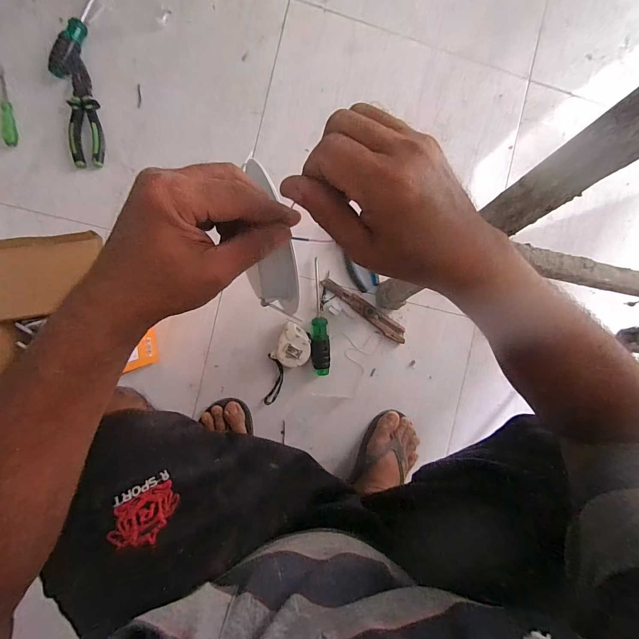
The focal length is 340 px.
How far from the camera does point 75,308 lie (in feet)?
0.65

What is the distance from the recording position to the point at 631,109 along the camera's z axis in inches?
9.73

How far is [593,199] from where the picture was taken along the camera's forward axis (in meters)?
0.72

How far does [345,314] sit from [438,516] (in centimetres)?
37.2

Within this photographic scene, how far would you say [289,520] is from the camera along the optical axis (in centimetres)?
37.0

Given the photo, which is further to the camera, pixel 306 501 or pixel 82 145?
pixel 82 145

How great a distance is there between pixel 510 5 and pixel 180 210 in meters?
0.90

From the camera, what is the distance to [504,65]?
2.280ft

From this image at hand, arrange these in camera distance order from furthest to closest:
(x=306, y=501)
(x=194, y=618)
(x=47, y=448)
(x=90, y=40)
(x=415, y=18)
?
(x=415, y=18)
(x=90, y=40)
(x=306, y=501)
(x=194, y=618)
(x=47, y=448)

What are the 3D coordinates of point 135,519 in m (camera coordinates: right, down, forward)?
(-0.138, 0.150, 0.258)

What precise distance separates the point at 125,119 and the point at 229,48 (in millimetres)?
229

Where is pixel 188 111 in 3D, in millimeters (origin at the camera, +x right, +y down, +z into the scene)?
(-239, -380, 627)

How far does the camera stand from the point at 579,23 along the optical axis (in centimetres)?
71.6

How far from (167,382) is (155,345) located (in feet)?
0.23

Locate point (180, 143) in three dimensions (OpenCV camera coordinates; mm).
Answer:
(-252, -320, 622)

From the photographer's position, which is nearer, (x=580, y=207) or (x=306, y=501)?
(x=306, y=501)

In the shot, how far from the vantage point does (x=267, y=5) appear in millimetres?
632

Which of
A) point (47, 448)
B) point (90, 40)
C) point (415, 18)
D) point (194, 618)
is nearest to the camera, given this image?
point (47, 448)

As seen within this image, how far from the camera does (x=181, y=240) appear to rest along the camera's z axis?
195mm

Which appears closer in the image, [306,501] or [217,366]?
[306,501]

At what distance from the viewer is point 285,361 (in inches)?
24.27

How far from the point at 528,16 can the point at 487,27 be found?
0.323ft
